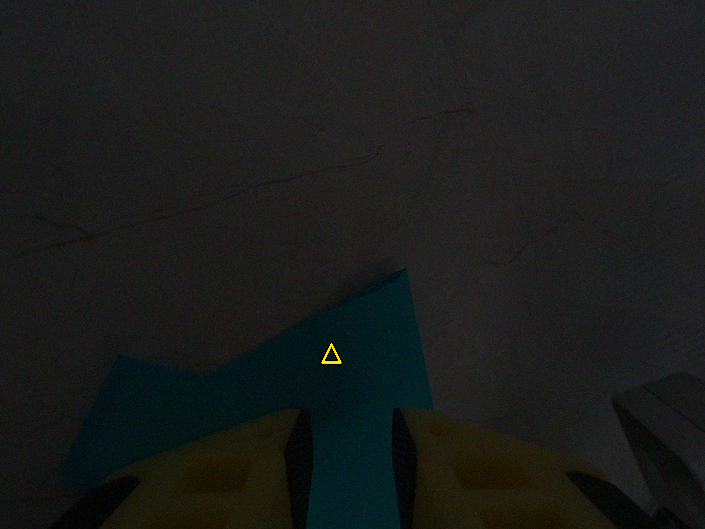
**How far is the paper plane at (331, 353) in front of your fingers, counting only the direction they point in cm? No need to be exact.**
approximately 1 cm

